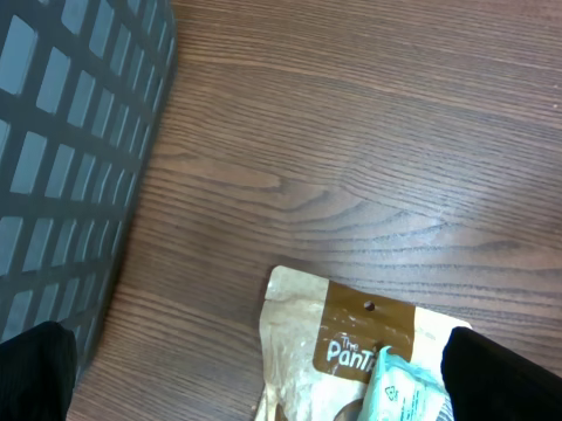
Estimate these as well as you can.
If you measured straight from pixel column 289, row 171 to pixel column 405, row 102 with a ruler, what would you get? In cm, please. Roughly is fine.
11cm
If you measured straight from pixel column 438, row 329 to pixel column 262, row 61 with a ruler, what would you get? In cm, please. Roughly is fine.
25cm
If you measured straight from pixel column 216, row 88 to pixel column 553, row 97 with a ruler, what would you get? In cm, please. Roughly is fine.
26cm
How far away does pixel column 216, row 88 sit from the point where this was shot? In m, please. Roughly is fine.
0.32m
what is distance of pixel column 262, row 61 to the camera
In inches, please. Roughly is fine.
12in
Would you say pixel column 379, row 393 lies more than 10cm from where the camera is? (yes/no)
yes
